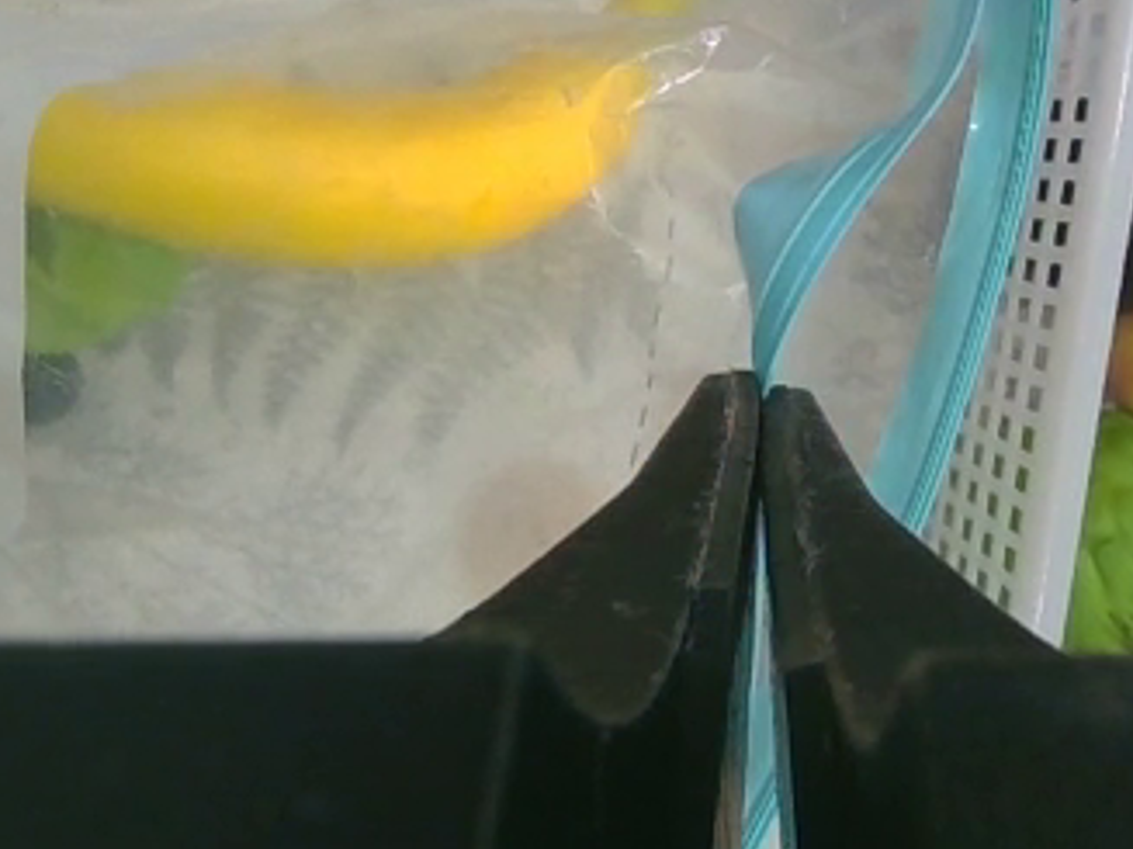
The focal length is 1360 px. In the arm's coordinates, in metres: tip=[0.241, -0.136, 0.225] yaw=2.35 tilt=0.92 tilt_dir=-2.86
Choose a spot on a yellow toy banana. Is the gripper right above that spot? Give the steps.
Yellow toy banana: pixel (330, 154)
Going straight down, the gripper lands at: (388, 281)
Offset right in the picture ≈ -0.014 m
Offset up in the picture ≈ 0.026 m
Picture right, in the arm's axes = (cos(yaw), sin(yaw)) = (cos(2.35), sin(2.35)) = (-0.703, 0.711)
Picture up, in the arm's axes = (-sin(yaw), cos(yaw)) = (-0.711, -0.703)
Move = offset right × picture right + offset up × picture up = -0.014 × (-0.703, 0.711) + 0.026 × (-0.711, -0.703) = (-0.009, -0.028) m
Target = tip + move = (0.241, -0.136) + (-0.009, -0.028) = (0.232, -0.164) m
Length of the move = √((-0.009)² + (-0.028)²) = 0.029 m
Lined up (within 0.02 m)? 0.029 ≥ 0.02, so no
